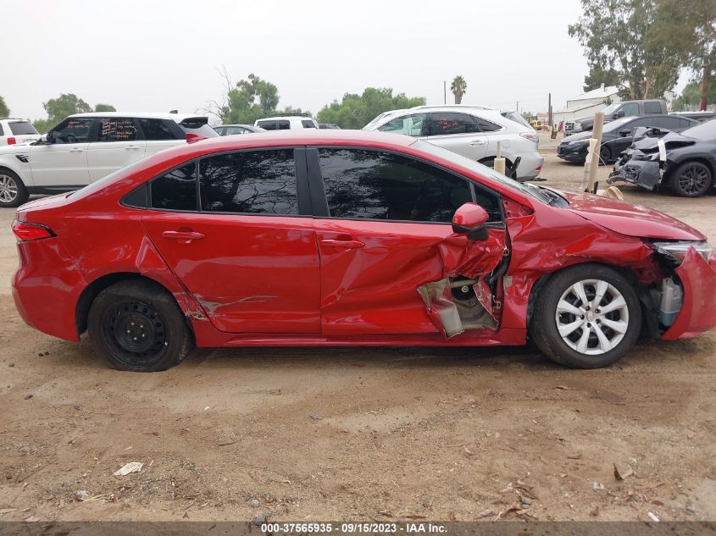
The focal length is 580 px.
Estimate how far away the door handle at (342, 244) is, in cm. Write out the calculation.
Edges: (319, 243), (364, 245)
True span ≈ 27.7 cm
Span in the image = √((364 − 319)² + (245 − 243)²) = 45 px
Depth = focal length × true span / span in the image = 580 × 27.7 / 45 = 357.0 cm
